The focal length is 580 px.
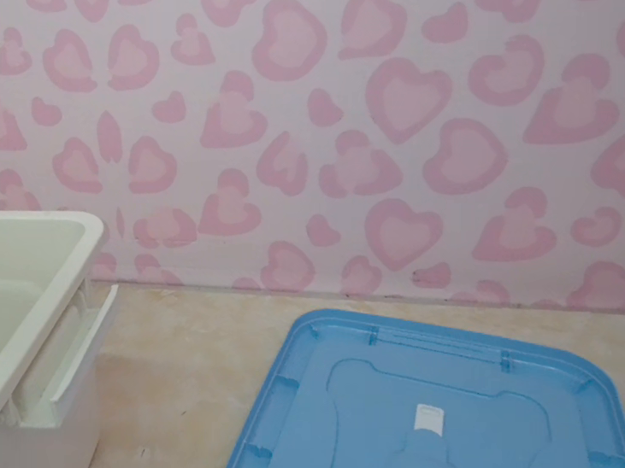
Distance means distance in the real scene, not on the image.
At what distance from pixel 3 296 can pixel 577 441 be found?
42.6 centimetres

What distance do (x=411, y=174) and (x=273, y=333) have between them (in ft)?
0.652

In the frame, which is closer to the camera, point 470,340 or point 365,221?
point 470,340

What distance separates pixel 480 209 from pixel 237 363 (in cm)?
27.5

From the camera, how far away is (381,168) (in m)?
0.598

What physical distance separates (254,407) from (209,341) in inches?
4.28

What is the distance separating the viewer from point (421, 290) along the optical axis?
65.2 cm

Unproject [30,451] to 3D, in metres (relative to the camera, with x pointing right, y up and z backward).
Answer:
(-0.155, -0.113, -0.296)

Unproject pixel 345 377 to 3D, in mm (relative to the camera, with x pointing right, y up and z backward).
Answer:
(22, -112, -508)

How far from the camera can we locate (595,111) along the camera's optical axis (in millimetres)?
571

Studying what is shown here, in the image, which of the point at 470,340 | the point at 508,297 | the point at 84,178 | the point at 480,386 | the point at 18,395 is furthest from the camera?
the point at 508,297

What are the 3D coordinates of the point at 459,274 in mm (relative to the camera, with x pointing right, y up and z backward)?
(139, -37, -644)

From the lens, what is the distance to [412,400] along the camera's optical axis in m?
0.493

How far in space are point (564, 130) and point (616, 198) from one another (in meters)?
0.079

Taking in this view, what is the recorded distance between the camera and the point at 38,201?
2.055 feet

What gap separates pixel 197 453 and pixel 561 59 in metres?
0.433

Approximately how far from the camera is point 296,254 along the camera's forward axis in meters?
0.641

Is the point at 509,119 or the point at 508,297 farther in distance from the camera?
the point at 508,297

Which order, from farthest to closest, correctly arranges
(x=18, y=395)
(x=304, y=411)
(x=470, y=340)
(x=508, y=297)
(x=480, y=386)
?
(x=508, y=297), (x=470, y=340), (x=480, y=386), (x=304, y=411), (x=18, y=395)

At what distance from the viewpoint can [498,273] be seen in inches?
25.28

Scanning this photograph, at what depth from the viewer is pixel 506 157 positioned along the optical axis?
59.1 centimetres

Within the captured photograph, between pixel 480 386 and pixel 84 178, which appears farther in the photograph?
pixel 84 178

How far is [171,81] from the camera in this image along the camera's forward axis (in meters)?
0.566
